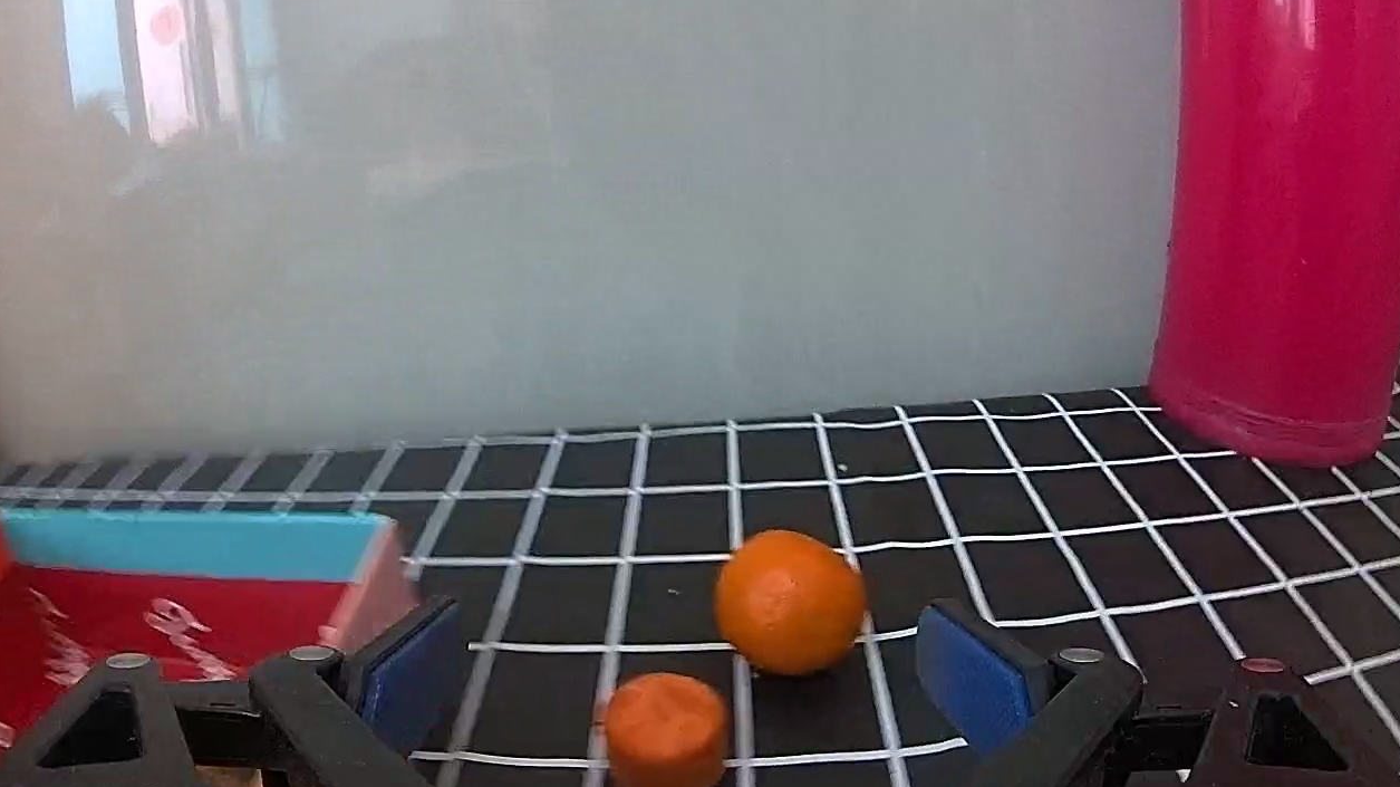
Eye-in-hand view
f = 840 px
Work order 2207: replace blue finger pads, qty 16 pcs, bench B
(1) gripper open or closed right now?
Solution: The gripper is open, with a wide gap between its two fingers.
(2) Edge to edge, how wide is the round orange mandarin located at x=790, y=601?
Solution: 42mm
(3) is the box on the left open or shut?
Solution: The box on the left is open at the top.
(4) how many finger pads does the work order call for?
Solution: It calls for 16 pcs.
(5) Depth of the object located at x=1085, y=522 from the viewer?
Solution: 282mm
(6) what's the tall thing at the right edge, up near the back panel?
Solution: It's a shiny pink-red cylinder.
